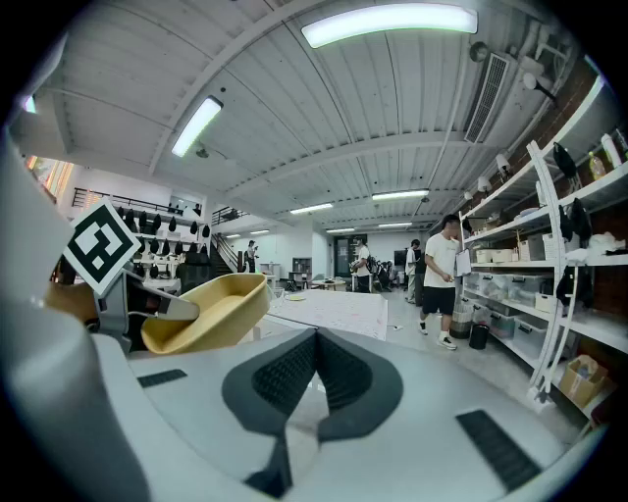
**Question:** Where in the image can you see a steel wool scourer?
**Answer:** I can't spot any steel wool scourer.

